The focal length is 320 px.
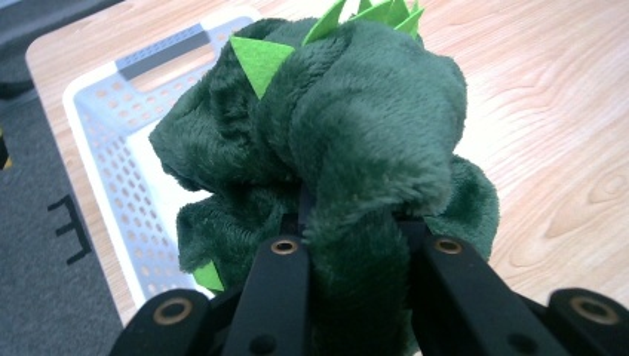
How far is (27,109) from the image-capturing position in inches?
40.88

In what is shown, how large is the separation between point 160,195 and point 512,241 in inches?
12.69

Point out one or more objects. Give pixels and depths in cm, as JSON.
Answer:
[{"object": "plush toy", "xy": [349, 141], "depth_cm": 6.3}, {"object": "basket", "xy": [112, 134], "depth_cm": 29.2}]

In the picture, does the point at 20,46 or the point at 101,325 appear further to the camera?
the point at 20,46

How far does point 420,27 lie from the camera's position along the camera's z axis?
36.1cm

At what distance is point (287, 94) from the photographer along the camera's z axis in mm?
78

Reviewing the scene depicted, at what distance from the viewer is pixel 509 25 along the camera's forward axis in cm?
36.0

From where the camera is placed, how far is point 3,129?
101.6 centimetres

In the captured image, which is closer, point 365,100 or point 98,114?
point 365,100

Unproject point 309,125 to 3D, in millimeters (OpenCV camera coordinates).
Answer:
(-1, -12, 72)

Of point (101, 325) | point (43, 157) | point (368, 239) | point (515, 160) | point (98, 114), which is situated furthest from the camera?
point (43, 157)

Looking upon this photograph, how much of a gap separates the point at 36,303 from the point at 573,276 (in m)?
1.15

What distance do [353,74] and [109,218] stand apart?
0.22 metres

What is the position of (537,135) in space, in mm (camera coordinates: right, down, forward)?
(220, -42, 315)

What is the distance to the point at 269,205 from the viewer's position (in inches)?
4.06

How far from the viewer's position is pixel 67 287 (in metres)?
0.86

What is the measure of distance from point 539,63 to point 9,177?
132.2cm

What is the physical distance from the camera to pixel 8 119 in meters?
1.03
